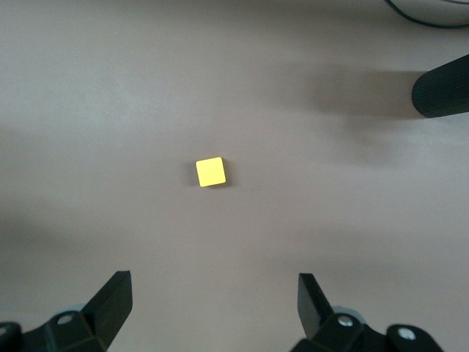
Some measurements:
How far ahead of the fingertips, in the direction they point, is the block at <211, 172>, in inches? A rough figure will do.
The block at <211, 172>: 15 inches.

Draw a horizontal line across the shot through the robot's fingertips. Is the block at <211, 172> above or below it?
The block at <211, 172> appears above the robot's fingertips in the shot.

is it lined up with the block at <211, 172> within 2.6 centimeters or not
No.

